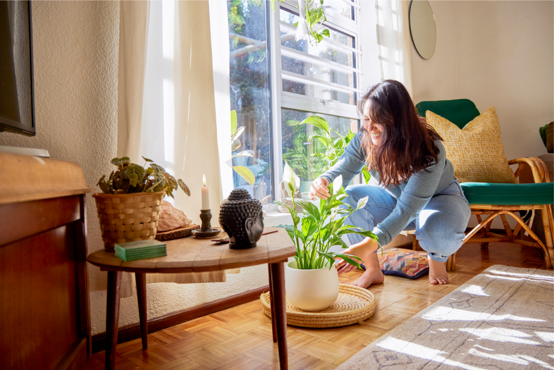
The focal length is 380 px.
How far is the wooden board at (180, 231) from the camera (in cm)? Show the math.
Edge pixels: (155, 238), (199, 227)
True size: about 12.5 cm
Size in the image = sqrt((199 - 155)^2 + (238 - 227)^2) = 45 px
Depth = focal length * true size / size in the image = 380 * 12.5 / 45 = 105.6 cm
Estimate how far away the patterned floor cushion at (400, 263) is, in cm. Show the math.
Edge pixels: (378, 259), (428, 266)
True size: about 27.0 cm
Size in the image = sqrt((428 - 378)^2 + (266 - 259)^2) = 50 px
Depth = focal length * true size / size in the image = 380 * 27.0 / 50 = 205.2 cm
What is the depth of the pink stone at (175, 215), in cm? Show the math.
Edge pixels: (158, 220), (191, 220)
True size: about 9.6 cm
Size in the image = 191 - 158 = 33 px
Depth = focal length * true size / size in the image = 380 * 9.6 / 33 = 110.5 cm
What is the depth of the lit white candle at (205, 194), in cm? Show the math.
Edge pixels: (203, 174), (206, 209)
True size: about 9.4 cm
Size in the image = sqrt((206 - 203)^2 + (209 - 174)^2) = 35 px
Depth = focal length * true size / size in the image = 380 * 9.4 / 35 = 102.1 cm
